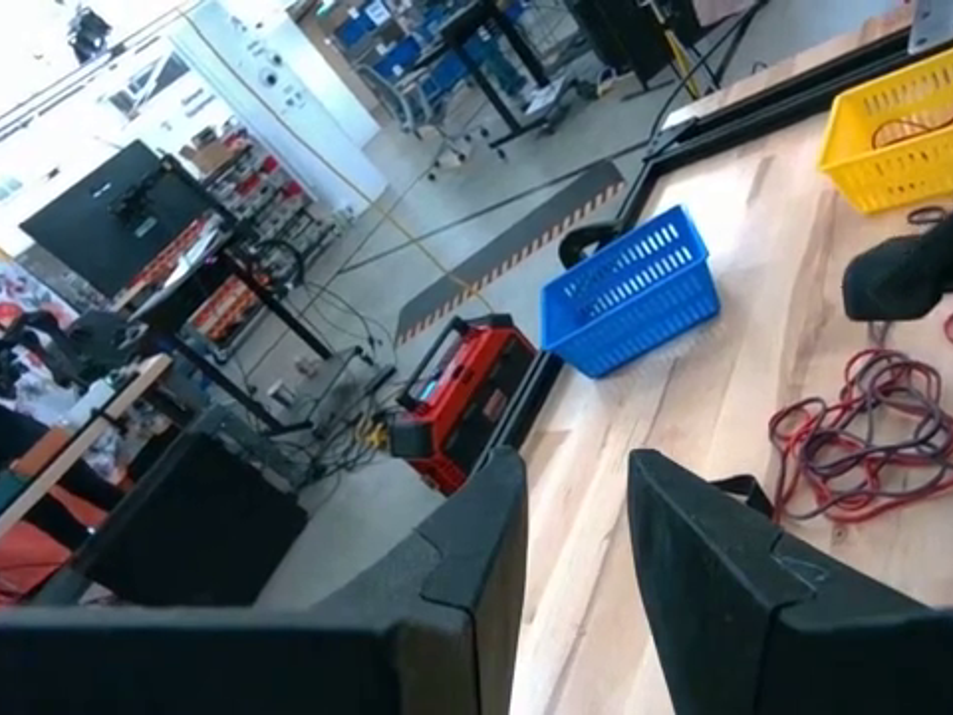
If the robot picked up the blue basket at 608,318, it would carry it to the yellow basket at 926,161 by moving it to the right in the frame.
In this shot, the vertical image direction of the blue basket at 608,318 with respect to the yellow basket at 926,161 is down.
